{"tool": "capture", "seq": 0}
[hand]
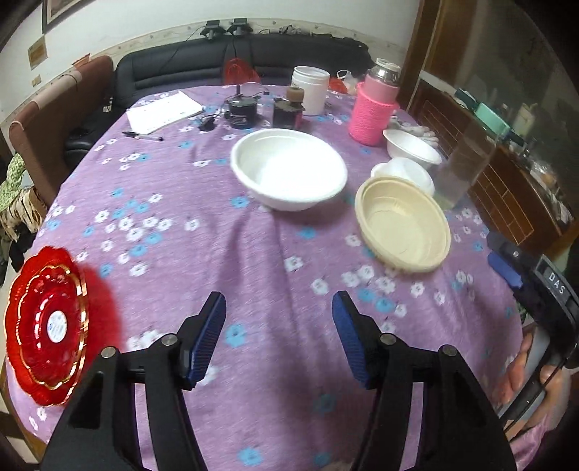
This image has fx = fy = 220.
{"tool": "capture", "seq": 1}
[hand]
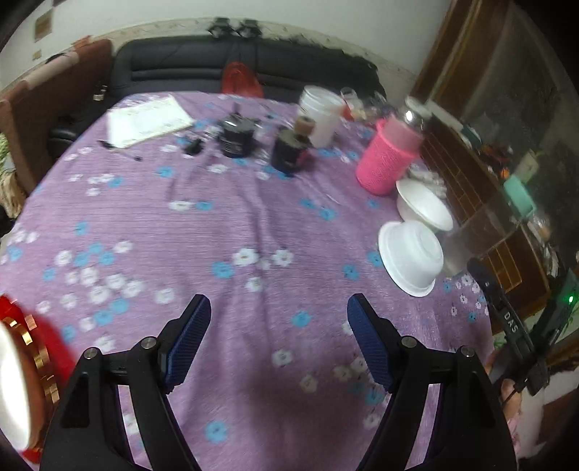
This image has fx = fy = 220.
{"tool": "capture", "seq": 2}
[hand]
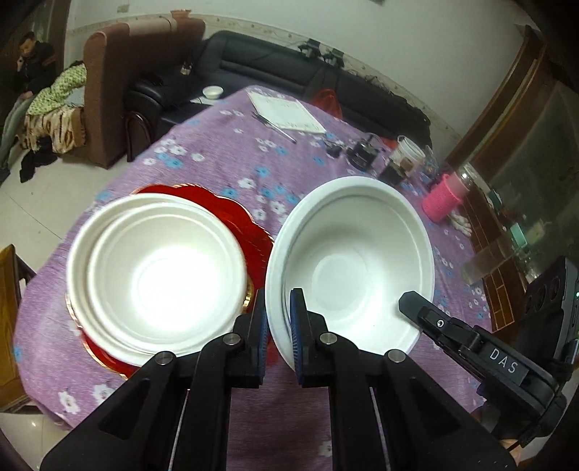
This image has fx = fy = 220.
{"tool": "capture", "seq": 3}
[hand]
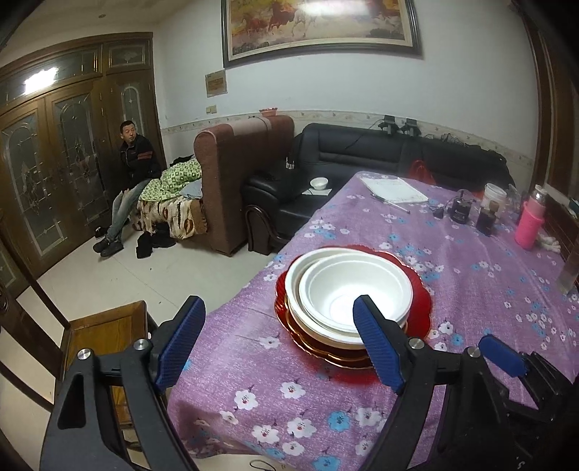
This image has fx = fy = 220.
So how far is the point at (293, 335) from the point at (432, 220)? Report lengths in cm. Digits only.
49.3
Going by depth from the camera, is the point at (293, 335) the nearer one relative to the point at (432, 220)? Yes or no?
yes
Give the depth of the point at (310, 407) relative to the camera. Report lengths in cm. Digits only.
16.9
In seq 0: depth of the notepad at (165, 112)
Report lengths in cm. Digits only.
43.5
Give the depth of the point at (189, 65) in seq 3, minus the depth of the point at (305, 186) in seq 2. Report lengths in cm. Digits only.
156.8
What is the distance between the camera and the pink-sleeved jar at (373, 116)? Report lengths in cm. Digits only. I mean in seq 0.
34.9
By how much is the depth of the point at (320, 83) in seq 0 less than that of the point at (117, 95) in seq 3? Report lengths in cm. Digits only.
144.1
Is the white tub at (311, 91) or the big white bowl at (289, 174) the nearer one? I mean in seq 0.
big white bowl
